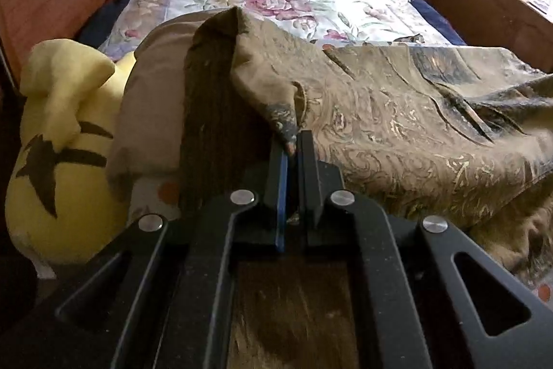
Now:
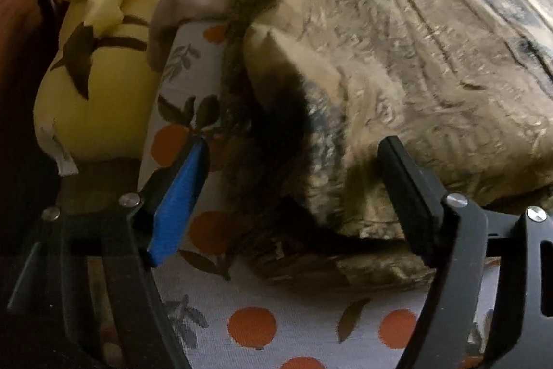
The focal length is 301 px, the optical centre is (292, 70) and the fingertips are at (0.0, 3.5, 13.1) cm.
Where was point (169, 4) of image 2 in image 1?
[120, 153]
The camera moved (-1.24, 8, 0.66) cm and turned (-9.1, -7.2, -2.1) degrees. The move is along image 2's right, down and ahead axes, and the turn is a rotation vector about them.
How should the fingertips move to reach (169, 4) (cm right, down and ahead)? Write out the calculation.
In image 1: (120, 153)
Lens distortion: too large to triangulate
Depth ≈ 21.2 cm
Right of the camera ≈ -9.5 cm
Down from the camera ≈ -5.0 cm
From the fingertips = (right, down, depth) - fingertips = (-9.5, -5.0, 21.2) - (0.0, 3.5, 13.1) = (-9.5, -8.5, 8.1) cm
Would closing now pinch that exact spot? no
